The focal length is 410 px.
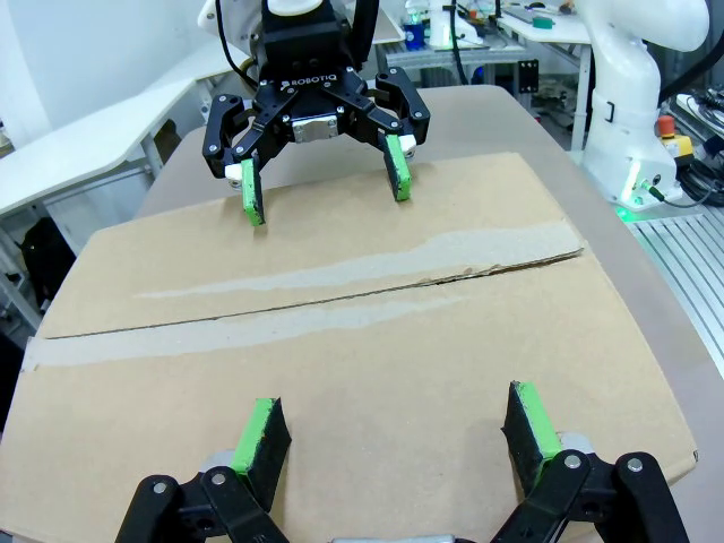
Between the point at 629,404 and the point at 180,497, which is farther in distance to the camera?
the point at 629,404

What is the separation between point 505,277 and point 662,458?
4.54 inches

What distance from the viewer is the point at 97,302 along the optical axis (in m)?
0.22

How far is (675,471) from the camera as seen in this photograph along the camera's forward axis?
107 mm

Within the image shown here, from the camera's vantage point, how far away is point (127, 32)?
1.63m

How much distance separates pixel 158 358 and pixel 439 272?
0.15 metres

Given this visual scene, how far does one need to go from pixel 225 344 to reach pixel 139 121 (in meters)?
0.91

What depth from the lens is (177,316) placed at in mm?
208

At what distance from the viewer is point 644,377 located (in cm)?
13.7

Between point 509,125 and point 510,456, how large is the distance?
0.54m

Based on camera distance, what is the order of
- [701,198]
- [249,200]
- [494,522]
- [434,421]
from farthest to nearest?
[701,198]
[249,200]
[434,421]
[494,522]

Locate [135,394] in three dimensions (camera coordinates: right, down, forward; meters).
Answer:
(-0.107, 0.055, 0.168)

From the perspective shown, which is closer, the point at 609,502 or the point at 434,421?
the point at 609,502

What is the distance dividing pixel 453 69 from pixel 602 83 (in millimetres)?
1051

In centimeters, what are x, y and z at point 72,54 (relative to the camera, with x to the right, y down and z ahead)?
(-123.0, -94.7, 124.1)

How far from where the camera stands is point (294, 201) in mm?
274

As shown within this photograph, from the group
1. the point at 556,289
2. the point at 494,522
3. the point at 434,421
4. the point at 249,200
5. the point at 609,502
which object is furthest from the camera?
the point at 249,200

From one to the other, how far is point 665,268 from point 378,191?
0.49 meters

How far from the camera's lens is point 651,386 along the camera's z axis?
133mm

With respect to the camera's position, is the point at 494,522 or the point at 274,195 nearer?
the point at 494,522

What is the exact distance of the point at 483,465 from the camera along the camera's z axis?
126 millimetres

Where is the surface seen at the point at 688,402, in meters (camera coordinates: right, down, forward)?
(0.240, 0.092, 0.224)

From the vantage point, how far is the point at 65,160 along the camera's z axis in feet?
2.58
